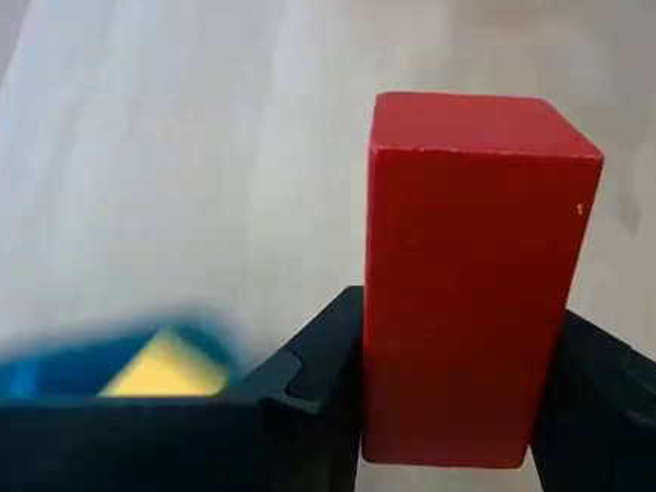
the red block located at x=485, y=167 measured width: 29 millimetres
longest side of the red block located at x=485, y=167: 63 millimetres
